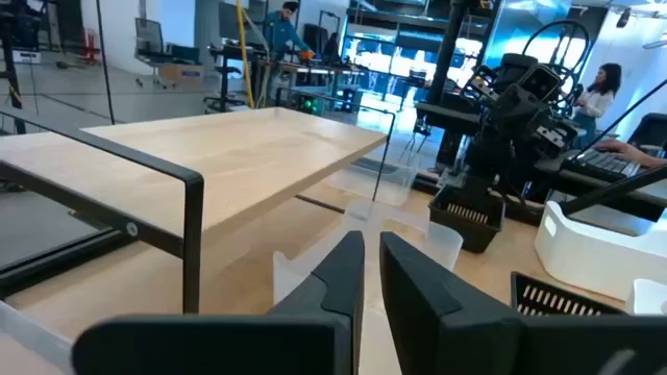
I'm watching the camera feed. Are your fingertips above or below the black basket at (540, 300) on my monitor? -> The fingertips appear above the black basket at (540, 300) in the camera image.
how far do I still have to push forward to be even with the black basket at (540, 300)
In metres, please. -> Roughly 0.219 m.
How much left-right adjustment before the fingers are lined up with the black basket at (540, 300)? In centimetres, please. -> 22.1 cm to the right, more or less.
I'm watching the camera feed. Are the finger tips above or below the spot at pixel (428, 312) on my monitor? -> The finger tips appear above the spot at pixel (428, 312) in the image.
